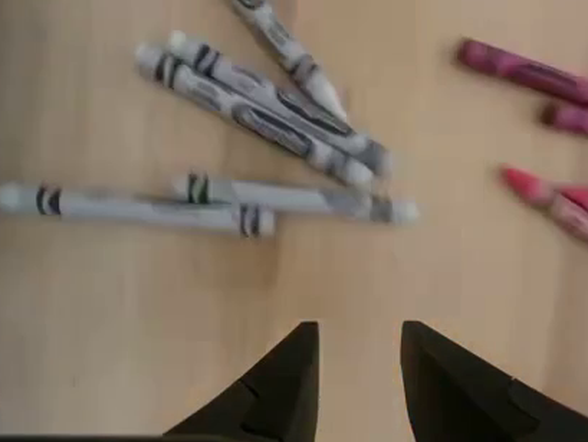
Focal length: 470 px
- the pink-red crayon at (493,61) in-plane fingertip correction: 4.9 centimeters right / 6.3 centimeters up
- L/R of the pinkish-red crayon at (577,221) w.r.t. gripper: right
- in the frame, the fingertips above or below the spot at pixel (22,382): above
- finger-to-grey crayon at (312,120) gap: 7.7 centimeters
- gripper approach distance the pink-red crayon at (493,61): 7.9 centimeters
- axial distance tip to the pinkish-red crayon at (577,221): 7.3 centimeters
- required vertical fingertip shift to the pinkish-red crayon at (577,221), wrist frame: 0.7 centimeters up
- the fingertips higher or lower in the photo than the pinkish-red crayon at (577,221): lower
